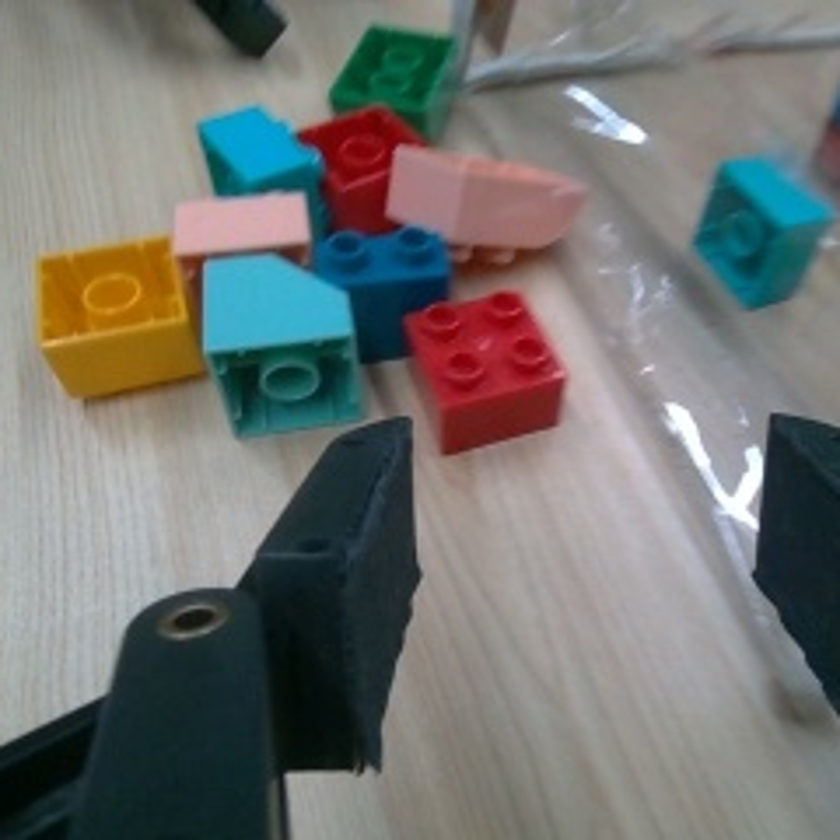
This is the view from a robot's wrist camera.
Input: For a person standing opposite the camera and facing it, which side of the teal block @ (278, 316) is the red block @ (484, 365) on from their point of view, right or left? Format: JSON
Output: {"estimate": "left"}
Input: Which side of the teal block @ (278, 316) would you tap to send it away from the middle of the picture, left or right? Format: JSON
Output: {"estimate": "right"}
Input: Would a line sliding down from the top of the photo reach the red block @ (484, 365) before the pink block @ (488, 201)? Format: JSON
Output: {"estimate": "no"}
